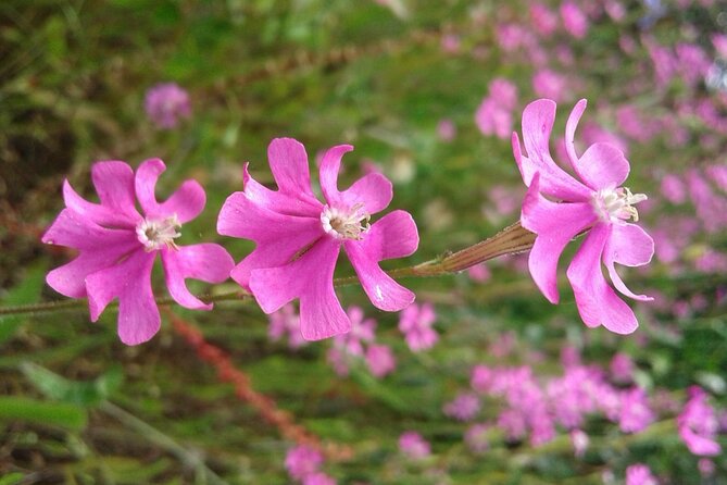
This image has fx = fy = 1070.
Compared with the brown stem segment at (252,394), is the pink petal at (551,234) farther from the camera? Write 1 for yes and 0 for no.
0

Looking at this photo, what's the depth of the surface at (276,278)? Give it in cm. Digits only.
10.1

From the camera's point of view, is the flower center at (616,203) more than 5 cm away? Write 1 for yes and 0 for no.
1

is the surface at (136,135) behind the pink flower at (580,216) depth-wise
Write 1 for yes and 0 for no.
1

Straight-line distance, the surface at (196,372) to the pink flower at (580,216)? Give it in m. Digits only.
0.156

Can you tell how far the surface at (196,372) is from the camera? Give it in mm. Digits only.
245

